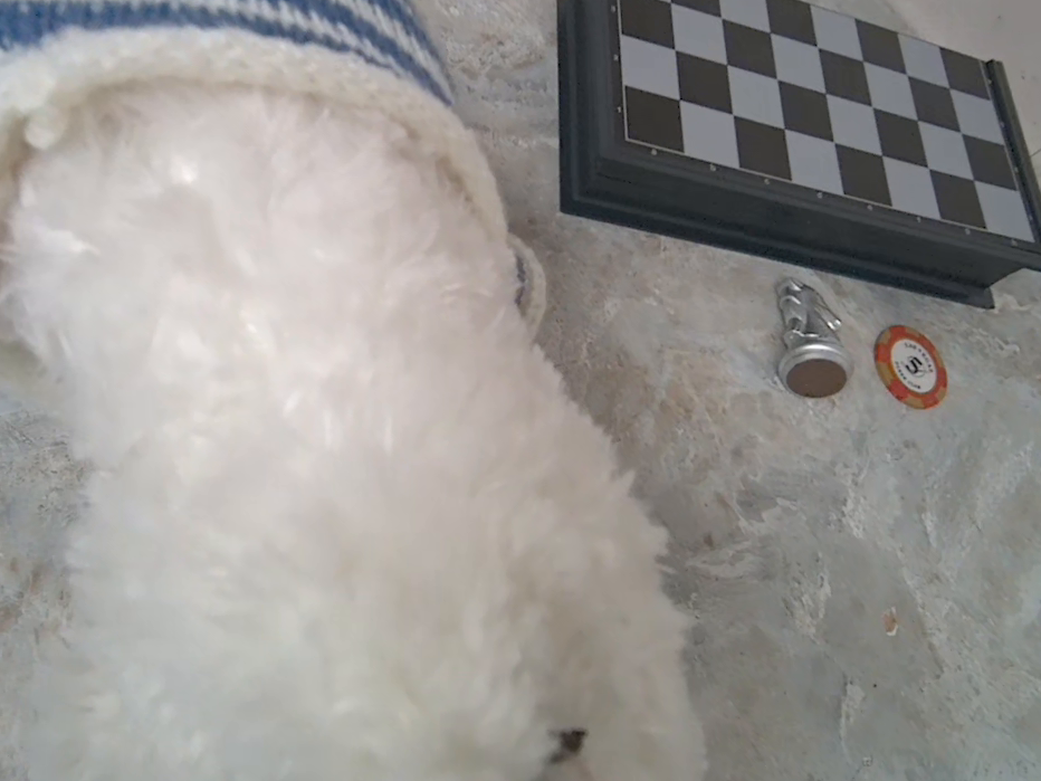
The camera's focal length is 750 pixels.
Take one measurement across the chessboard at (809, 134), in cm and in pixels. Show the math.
Physical span ≈ 13.1 cm
Edge pixels: (780, 260), (838, 11)
Span in the image = √((838 − 780)² + (260 − 11)²) = 256 px
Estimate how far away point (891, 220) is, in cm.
35.0
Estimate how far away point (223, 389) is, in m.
0.090
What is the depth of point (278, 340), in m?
0.092
